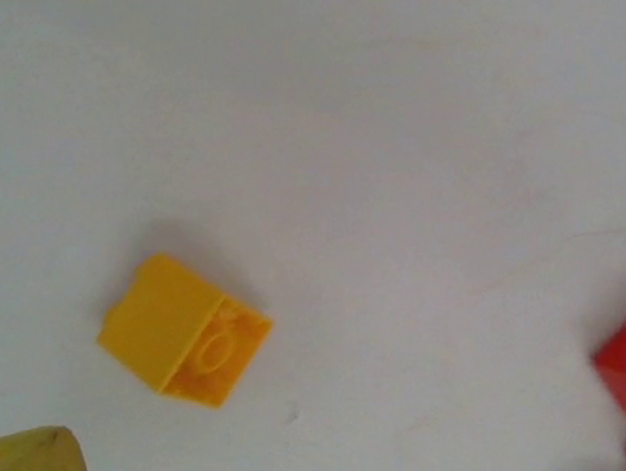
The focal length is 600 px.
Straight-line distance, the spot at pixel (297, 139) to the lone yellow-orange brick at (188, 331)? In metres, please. 0.074 metres
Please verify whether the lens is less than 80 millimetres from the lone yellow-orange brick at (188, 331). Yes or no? No
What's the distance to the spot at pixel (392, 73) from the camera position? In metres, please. 0.207 metres
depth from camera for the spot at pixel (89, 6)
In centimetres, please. 18.6 centimetres
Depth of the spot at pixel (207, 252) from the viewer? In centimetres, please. 19.3 centimetres
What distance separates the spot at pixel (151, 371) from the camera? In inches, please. 6.4 inches
